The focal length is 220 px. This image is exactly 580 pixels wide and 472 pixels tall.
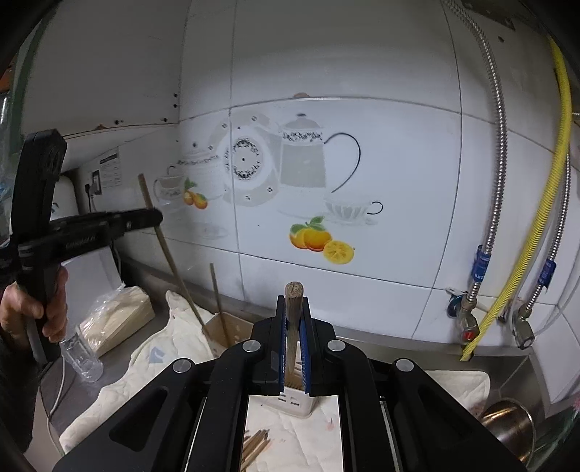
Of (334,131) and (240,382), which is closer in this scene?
(240,382)

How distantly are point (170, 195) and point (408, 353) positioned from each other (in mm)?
548

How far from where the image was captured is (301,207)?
316 mm

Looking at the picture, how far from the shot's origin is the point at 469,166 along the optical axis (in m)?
0.199

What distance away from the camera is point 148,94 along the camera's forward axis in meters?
0.251

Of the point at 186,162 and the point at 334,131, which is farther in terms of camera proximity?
the point at 186,162

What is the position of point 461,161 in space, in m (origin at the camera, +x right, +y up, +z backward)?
(0.216, 0.106, -0.202)

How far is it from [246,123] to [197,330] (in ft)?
1.458

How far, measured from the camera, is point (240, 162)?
32.3 cm

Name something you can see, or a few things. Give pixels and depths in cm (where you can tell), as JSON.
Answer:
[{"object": "steel pot", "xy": [508, 425]}, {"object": "plastic bottle", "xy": [82, 358]}, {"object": "cream quilted cloth", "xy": [145, 363], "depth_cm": 36.9}, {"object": "holder", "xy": [295, 401], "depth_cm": 28.2}]

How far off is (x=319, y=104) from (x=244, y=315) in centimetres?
38.3

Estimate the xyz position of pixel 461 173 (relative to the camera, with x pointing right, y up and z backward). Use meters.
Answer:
(0.217, 0.093, -0.208)

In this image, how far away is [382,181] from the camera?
0.845 feet

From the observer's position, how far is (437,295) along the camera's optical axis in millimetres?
282

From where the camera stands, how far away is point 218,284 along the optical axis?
1.491 ft

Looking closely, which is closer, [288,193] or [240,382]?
[240,382]

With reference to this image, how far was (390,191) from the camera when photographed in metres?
0.258

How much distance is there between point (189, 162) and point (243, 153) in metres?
0.121
